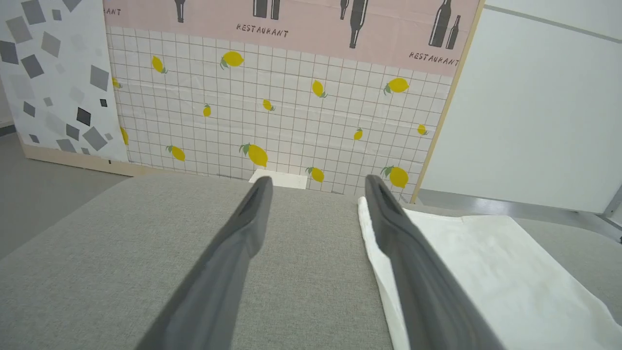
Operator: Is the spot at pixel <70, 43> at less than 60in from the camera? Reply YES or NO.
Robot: YES.
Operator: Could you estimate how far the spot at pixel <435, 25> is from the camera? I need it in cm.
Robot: 77.5
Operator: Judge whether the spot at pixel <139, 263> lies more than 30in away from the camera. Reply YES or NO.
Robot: NO.
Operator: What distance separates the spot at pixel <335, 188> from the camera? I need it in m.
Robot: 1.045
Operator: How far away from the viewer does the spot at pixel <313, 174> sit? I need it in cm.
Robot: 103.3
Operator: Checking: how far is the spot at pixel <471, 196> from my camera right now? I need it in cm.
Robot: 122.7
